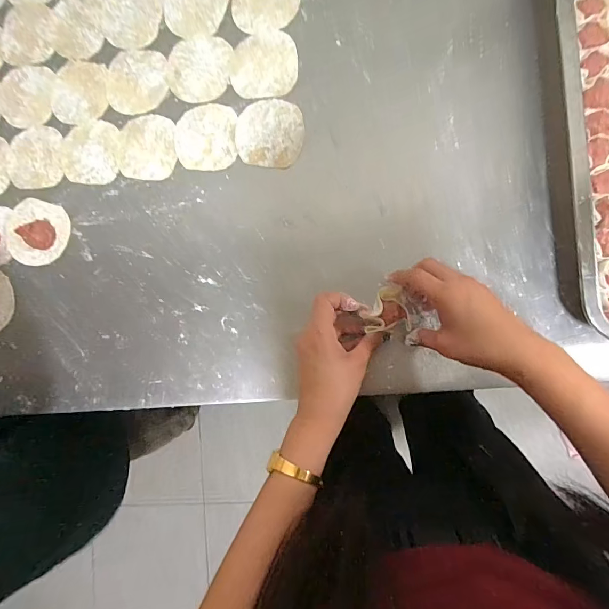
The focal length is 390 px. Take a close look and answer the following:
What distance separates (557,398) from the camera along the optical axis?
28.6 cm

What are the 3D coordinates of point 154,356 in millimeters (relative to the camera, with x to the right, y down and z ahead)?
(-175, 61, 453)

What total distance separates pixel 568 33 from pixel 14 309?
673 mm

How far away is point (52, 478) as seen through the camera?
621 mm

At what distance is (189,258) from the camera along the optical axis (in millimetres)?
456

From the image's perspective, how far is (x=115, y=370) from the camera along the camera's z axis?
1.516 feet

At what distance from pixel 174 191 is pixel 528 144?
15.54 inches

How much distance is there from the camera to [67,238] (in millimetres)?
473

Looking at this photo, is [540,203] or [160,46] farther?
[160,46]

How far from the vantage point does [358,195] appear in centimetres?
43.0

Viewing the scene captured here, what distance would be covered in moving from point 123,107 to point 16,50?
0.543 feet

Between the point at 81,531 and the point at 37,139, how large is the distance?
0.63m

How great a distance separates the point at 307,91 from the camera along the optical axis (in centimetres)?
44.2

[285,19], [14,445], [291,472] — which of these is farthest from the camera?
[14,445]

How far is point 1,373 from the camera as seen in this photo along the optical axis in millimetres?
479

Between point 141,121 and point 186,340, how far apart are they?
0.890 ft

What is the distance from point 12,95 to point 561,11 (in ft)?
2.06

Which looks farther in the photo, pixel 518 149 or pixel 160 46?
pixel 160 46

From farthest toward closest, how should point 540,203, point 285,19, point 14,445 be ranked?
point 14,445
point 285,19
point 540,203

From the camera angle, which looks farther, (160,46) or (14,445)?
(14,445)

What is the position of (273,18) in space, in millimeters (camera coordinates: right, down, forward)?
(-36, -334, 451)

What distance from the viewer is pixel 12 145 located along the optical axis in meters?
0.49

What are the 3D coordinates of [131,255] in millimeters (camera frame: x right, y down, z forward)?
(-208, -59, 463)
